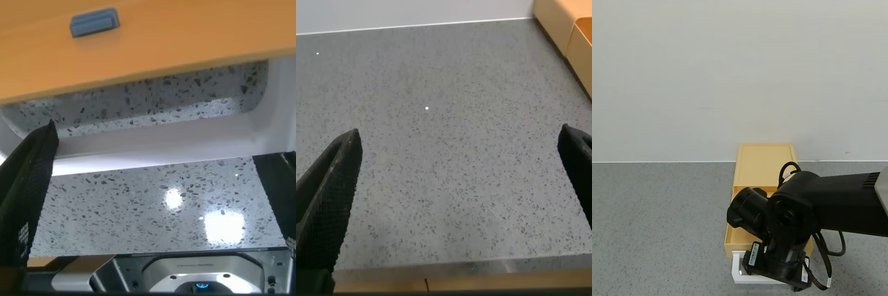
> what is distance between the white rectangular loop handle at (204, 144) and point (102, 167)
Give it in m. Round it. Use a full sentence.
From the white rectangular loop handle at (204, 144) to point (102, 167) it is 0.05 meters.
> I want the one farther from the camera, the white rectangular loop handle at (204, 144) or point (248, 250). Use a full sentence.
Comparing how far the white rectangular loop handle at (204, 144) and point (248, 250) are from the camera, the farther is point (248, 250).
> Report the depth value at point (231, 166). Give it in m. Round it. Tell me briefly.
The range from the camera to point (231, 166) is 0.16 meters.
> Point (101, 186) is less than 0.08 meters from camera, true?
no
